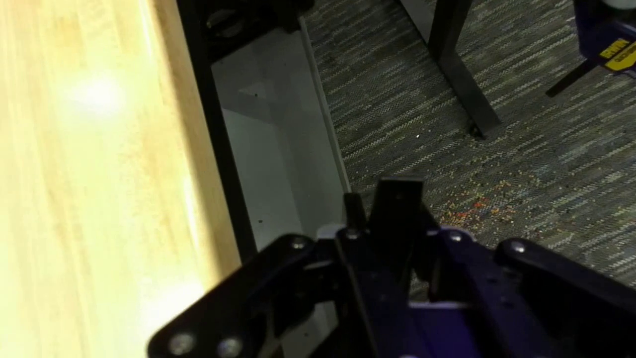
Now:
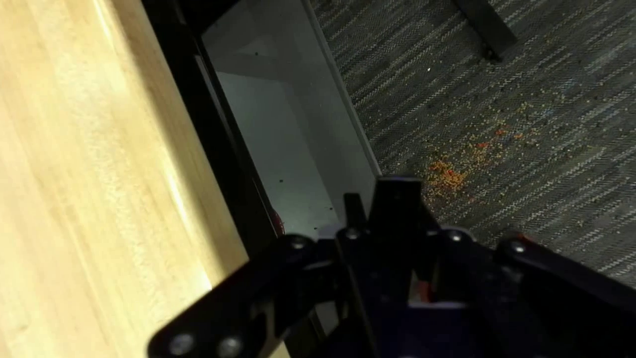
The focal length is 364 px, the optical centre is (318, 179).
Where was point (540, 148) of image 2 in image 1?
[515, 226]
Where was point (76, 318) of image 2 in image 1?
[56, 344]
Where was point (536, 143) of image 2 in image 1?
[511, 220]
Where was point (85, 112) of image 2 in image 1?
[116, 134]
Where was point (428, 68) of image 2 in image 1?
[417, 135]
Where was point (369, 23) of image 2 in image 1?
[367, 85]
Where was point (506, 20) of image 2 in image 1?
[491, 103]
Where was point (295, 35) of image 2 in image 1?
[296, 84]
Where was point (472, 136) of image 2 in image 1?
[452, 204]
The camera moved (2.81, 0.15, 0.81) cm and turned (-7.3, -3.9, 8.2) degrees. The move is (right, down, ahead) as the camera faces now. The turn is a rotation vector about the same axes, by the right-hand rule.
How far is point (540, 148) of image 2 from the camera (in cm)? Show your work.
In image 1: (515, 226)
Lens distortion: small
Corrected for the turn = (515, 226) rotated by (7.3, 3.9, -8.2) degrees = (549, 149)
Disparity in x = 549 - 540 = 9 px, too small to triangulate
Estimated depth ≈ 107.9 cm
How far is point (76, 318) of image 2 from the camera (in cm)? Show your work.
In image 1: (56, 344)
Lens distortion: small
Corrected for the turn = (56, 344) rotated by (7.3, 3.9, -8.2) degrees = (124, 316)
Disparity in x = 124 - 76 = 48 px
Pixels from centre = 124 - 318 = -194 px
Depth = (focal length × move right - pixels from centre × move ahead) / disparity = (364 × 2.81 - (-194) × 0.81) / 48 = (1022.84 - (-157.14)) / 48 = 1179.98 / 48 = 24.6 cm
